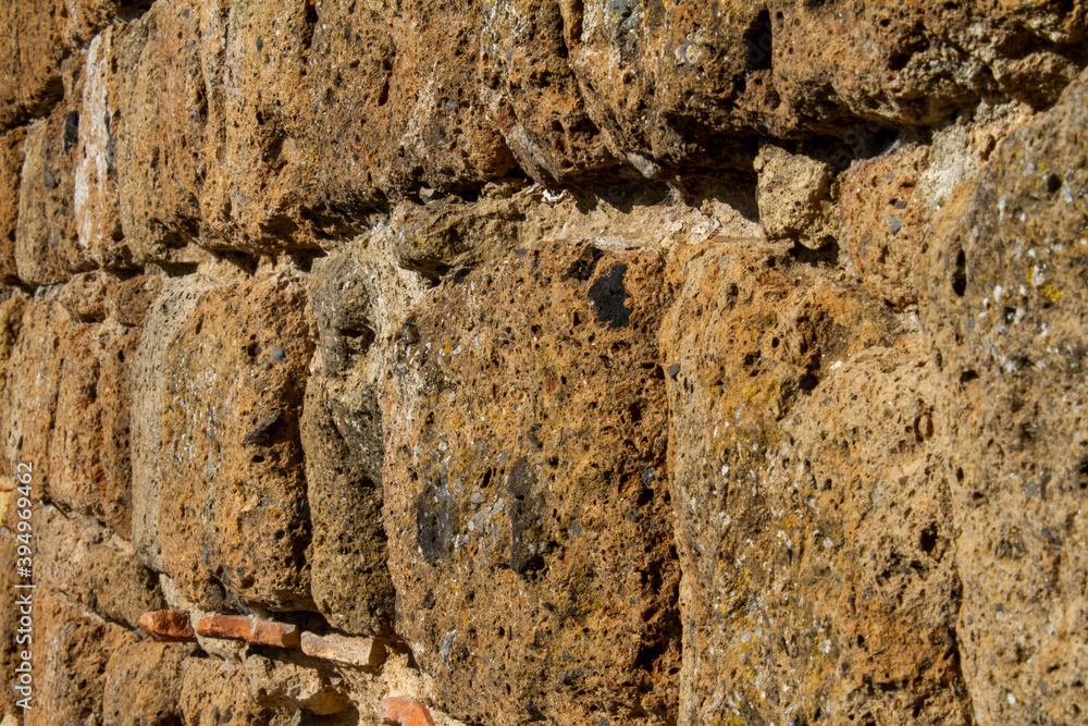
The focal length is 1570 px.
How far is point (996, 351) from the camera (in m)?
0.762
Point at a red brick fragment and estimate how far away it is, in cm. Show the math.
Pixel: (249, 630)
Edges: (197, 624), (297, 636)
Apparent span = √((297 - 197)² + (636 - 624)²) = 101 px
Actual span ≈ 8.2 cm
Distance from the camera = focal length · actual span / apparent span = 1570 · 8.2 / 101 = 127.5 cm
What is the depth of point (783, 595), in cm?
85.0
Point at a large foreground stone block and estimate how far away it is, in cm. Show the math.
Pixel: (237, 445)
Edges: (234, 592), (244, 282)
Apparent span = √((244 - 234)² + (592 - 282)²) = 310 px
Actual span ≈ 24.3 cm
Distance from the camera = focal length · actual span / apparent span = 1570 · 24.3 / 310 = 123.1 cm
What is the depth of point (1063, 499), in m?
0.741
